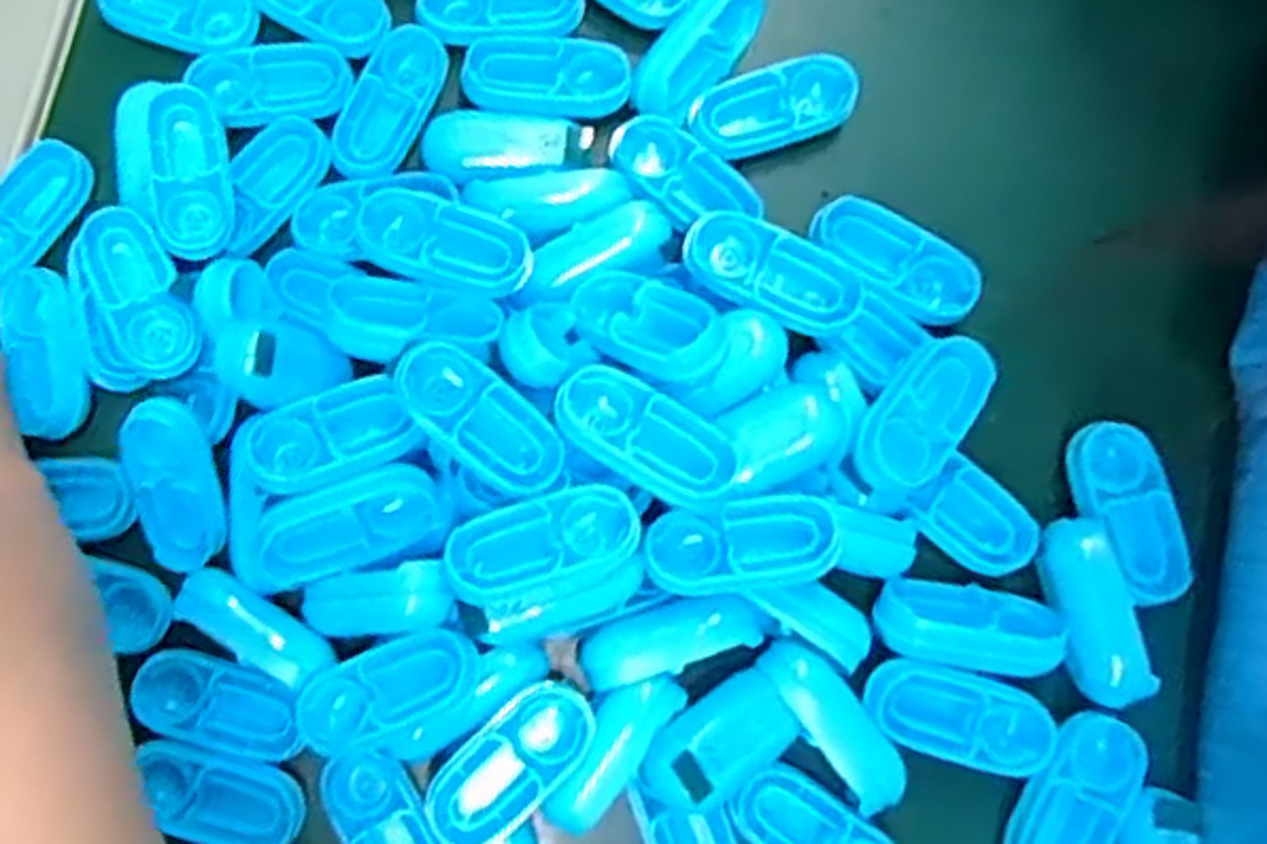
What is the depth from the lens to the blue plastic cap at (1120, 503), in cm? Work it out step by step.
Edge pixels: (1095, 422), (1161, 605)
Actual span parallel to the image plane ≈ 3.7 cm
Span in pixels = √((1161 - 1095)² + (605 - 422)²) = 195 px
Focal length ≈ 1220 px
Depth = focal length × actual span / span in pixels = 1220 × 3.7 / 195 = 23.1 cm
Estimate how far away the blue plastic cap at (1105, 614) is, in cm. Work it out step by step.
Edge pixels: (1064, 518), (1124, 709)
Actual span parallel to the image plane ≈ 3.7 cm
Span in pixels = √((1124 - 1064)² + (709 - 518)²) = 200 px
Depth = focal length × actual span / span in pixels = 1220 × 3.7 / 200 = 22.6 cm
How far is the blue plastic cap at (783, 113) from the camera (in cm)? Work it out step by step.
Edge pixels: (693, 134), (859, 78)
Actual span parallel to the image plane ≈ 3.6 cm
Span in pixels = √((859 - 693)² + (134 - 78)²) = 175 px
Depth = focal length × actual span / span in pixels = 1220 × 3.6 / 175 = 25.1 cm
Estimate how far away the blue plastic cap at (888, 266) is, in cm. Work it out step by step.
Edge pixels: (819, 210), (972, 311)
Actual span parallel to the image plane ≈ 3.7 cm
Span in pixels = √((972 - 819)² + (311 - 210)²) = 183 px
Depth = focal length × actual span / span in pixels = 1220 × 3.7 / 183 = 24.7 cm
